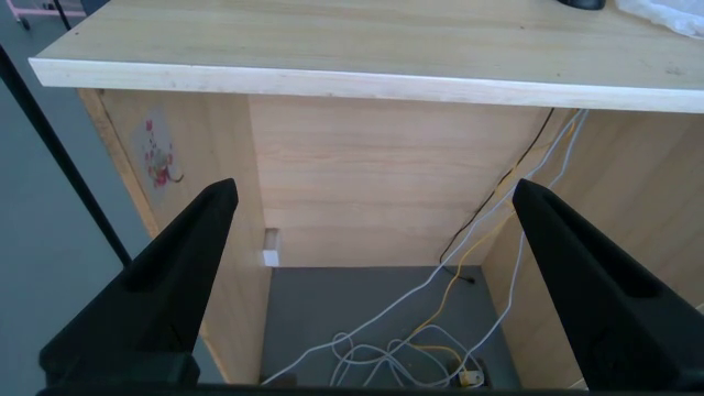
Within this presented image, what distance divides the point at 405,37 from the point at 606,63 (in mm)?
164

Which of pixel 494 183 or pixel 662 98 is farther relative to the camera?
pixel 494 183

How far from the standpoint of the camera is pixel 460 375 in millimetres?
1063

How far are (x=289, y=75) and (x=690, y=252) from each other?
0.727 m

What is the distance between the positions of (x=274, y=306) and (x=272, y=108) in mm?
625

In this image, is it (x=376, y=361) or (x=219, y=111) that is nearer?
(x=219, y=111)

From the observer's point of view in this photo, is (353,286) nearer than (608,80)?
No

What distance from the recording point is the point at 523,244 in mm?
1047

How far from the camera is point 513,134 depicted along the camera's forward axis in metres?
0.884

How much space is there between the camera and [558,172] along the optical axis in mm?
887

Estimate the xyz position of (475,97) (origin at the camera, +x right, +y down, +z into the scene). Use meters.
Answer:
(0.098, -0.083, 0.272)

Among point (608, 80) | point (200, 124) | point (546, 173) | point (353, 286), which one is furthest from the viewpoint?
point (353, 286)

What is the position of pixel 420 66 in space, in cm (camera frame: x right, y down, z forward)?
(5.4, -10.3, 26.5)

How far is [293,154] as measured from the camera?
0.887m

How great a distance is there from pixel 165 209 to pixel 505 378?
3.546ft

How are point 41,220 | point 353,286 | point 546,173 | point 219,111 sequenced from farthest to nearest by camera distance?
point 41,220 → point 353,286 → point 546,173 → point 219,111

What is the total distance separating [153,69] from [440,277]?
113.7 centimetres

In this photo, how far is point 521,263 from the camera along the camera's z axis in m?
1.046

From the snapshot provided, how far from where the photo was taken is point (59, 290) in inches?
44.87

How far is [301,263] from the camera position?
122.4 cm

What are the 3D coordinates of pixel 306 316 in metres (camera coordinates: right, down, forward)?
(-0.122, 0.333, 1.127)

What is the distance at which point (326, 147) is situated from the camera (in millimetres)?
880

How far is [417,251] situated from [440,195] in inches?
10.34
